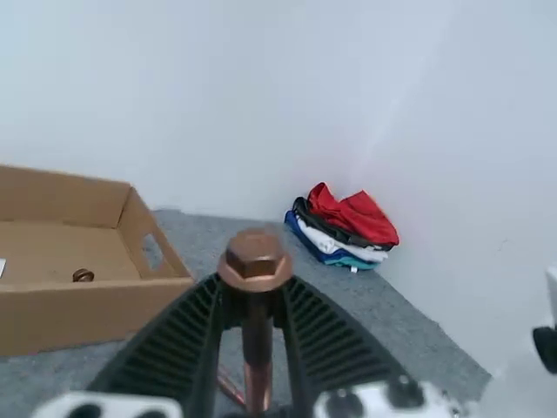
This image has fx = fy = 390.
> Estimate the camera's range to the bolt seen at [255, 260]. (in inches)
4.2 inches
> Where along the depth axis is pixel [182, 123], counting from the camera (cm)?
55.8 centimeters
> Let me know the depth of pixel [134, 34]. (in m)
0.462 meters
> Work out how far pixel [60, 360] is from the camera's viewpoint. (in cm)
31.4 centimeters
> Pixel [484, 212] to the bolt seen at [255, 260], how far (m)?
0.658 meters
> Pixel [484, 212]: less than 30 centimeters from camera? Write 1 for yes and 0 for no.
0
